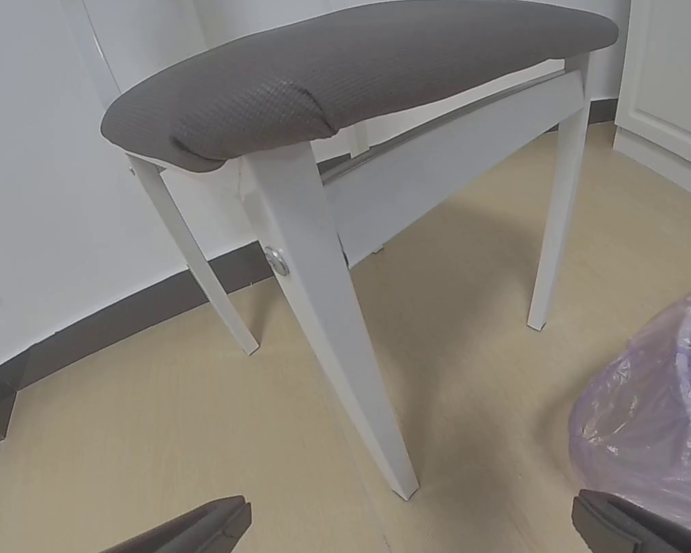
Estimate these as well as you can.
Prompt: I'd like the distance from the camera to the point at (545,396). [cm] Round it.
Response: 42 cm.

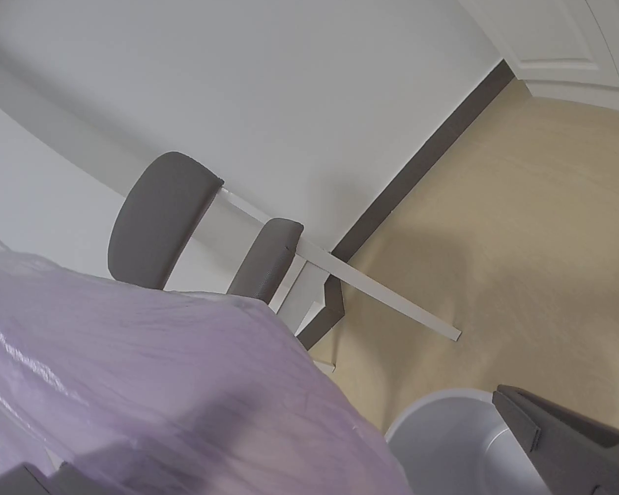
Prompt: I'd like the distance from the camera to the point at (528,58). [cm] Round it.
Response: 45 cm.

